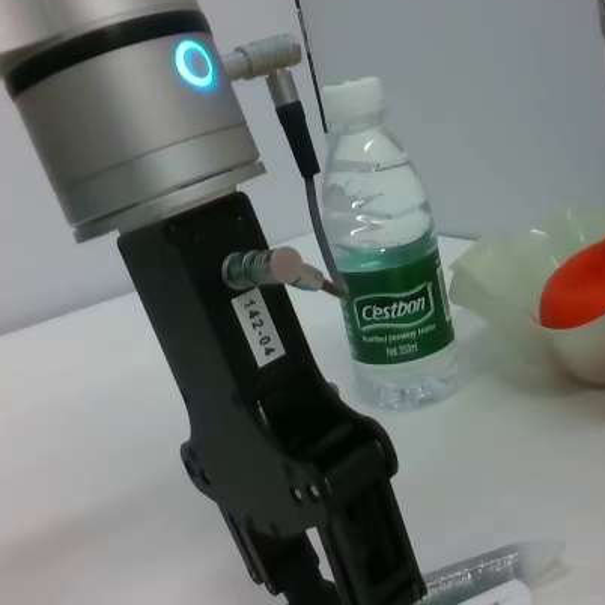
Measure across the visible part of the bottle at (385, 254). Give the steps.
Actual span ≈ 17.8 cm
Edge pixels: (350, 81), (417, 407)
Span in pixels = √((417 - 350)² + (407 - 81)²) = 333 px
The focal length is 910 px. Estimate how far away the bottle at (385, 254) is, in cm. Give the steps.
Depth = focal length × actual span / span in pixels = 910 × 17.8 / 333 = 48.6 cm
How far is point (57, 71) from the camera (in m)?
0.23
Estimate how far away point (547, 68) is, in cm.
68.4
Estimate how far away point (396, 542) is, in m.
0.26
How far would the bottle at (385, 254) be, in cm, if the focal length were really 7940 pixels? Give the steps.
Depth = focal length × actual span / span in pixels = 7940 × 17.8 / 333 = 424.4 cm
